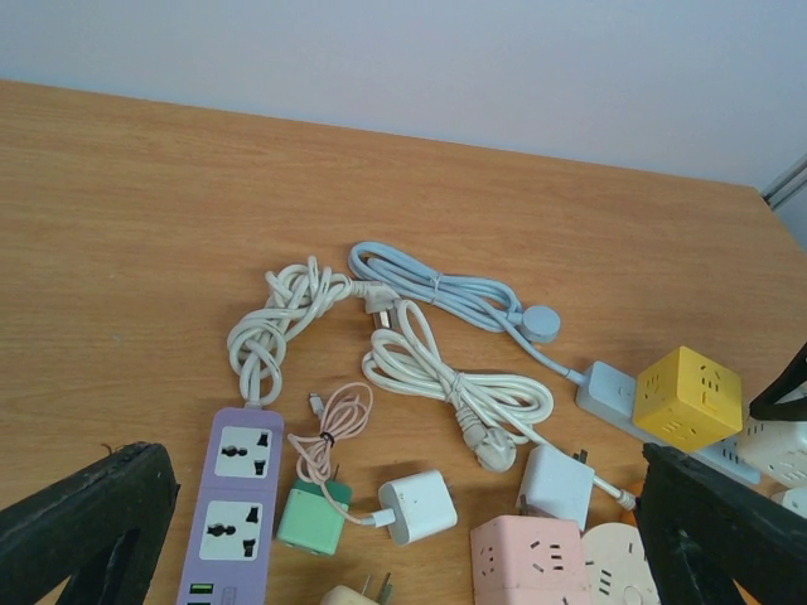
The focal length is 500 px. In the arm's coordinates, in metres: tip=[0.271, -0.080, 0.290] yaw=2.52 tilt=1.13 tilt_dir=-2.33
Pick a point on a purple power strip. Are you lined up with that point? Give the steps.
Purple power strip: pixel (232, 498)
Going straight down, the gripper lands: below the picture
Error right in the picture: about -0.041 m
Error up in the picture: about 0.058 m
Picture right, in the arm's axes = (cos(yaw), sin(yaw)) = (cos(2.52), sin(2.52)) = (-0.813, 0.582)
Picture up, in the arm's axes = (-sin(yaw), cos(yaw)) = (-0.582, -0.813)
Move = error right * picture right + error up * picture up = -0.041 * (-0.813, 0.582) + 0.058 * (-0.582, -0.813) = (0.000, -0.071) m
New position = tip + move = (0.271, -0.080) + (0.000, -0.071) = (0.271, -0.151) m
Distance to move = sqrt(0.000^2 + (-0.071)^2) = 0.071 m
Lined up (within 0.02 m)? 0.071 >= 0.02, so no
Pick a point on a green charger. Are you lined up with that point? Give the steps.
Green charger: pixel (312, 524)
Going straight down, the gripper lands: below the picture
Error right in the picture: about 0.012 m
Error up in the picture: about 0.048 m
Picture right, in the arm's axes = (cos(yaw), sin(yaw)) = (cos(2.52), sin(2.52)) = (-0.813, 0.582)
Picture up, in the arm's axes = (-sin(yaw), cos(yaw)) = (-0.582, -0.813)
Move = error right * picture right + error up * picture up = 0.012 * (-0.813, 0.582) + 0.048 * (-0.582, -0.813) = (-0.038, -0.032) m
New position = tip + move = (0.271, -0.080) + (-0.038, -0.032) = (0.233, -0.112) m
Distance to move = sqrt((-0.038)^2 + (-0.032)^2) = 0.050 m
Lined up (within 0.02 m)? 0.050 >= 0.02, so no
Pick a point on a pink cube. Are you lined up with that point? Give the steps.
Pink cube: pixel (531, 561)
Going straight down, the gripper lands: below the picture
Error right in the picture: about 0.151 m
Error up in the picture: about 0.030 m
Picture right, in the arm's axes = (cos(yaw), sin(yaw)) = (cos(2.52), sin(2.52)) = (-0.813, 0.582)
Picture up, in the arm's axes = (-sin(yaw), cos(yaw)) = (-0.582, -0.813)
Move = error right * picture right + error up * picture up = 0.151 * (-0.813, 0.582) + 0.030 * (-0.582, -0.813) = (-0.140, 0.063) m
New position = tip + move = (0.271, -0.080) + (-0.140, 0.063) = (0.131, -0.017) m
Distance to move = sqrt((-0.140)^2 + 0.063^2) = 0.154 m
Lined up (within 0.02 m)? 0.154 >= 0.02, so no
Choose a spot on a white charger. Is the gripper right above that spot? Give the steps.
White charger: pixel (419, 507)
Going straight down, the gripper lands: below the picture
Error right in the picture: about 0.084 m
Error up in the picture: about 0.064 m
Picture right, in the arm's axes = (cos(yaw), sin(yaw)) = (cos(2.52), sin(2.52)) = (-0.813, 0.582)
Picture up, in the arm's axes = (-sin(yaw), cos(yaw)) = (-0.582, -0.813)
Move = error right * picture right + error up * picture up = 0.084 * (-0.813, 0.582) + 0.064 * (-0.582, -0.813) = (-0.106, -0.003) m
New position = tip + move = (0.271, -0.080) + (-0.106, -0.003) = (0.165, -0.083) m
Distance to move = sqrt((-0.106)^2 + (-0.003)^2) = 0.106 m
Lined up (within 0.02 m)? 0.106 >= 0.02, so no
